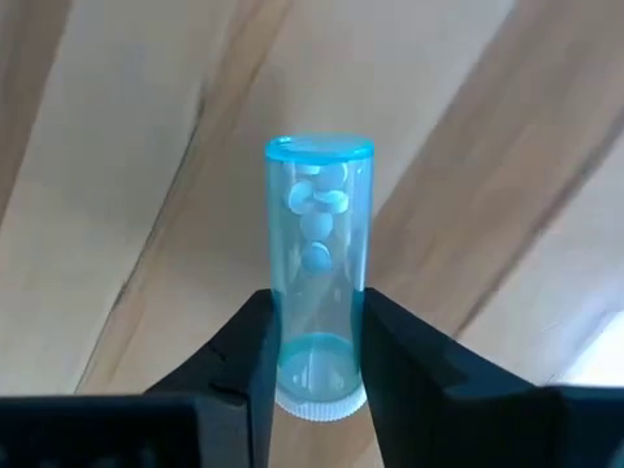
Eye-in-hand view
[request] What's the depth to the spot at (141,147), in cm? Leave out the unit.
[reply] 10.3
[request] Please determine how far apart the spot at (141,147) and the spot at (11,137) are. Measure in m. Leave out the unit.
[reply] 0.032
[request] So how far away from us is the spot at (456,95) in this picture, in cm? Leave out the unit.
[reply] 10.5
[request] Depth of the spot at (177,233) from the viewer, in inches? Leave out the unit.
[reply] 4.4
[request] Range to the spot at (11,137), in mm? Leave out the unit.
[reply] 99
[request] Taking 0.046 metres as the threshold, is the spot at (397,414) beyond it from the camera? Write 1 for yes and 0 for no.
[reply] 1
